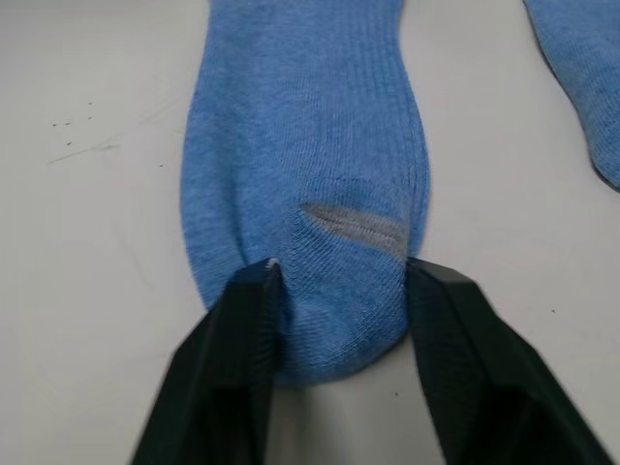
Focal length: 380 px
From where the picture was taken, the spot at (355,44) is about 14.1 cm away.
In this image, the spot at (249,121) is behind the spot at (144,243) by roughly 2.2 cm.
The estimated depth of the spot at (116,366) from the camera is 8.5 cm.
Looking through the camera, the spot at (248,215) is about 10.6 cm away.
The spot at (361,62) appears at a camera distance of 13.7 cm.
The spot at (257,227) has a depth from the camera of 10.3 cm.
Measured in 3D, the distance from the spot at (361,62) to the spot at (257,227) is 7.6 cm.
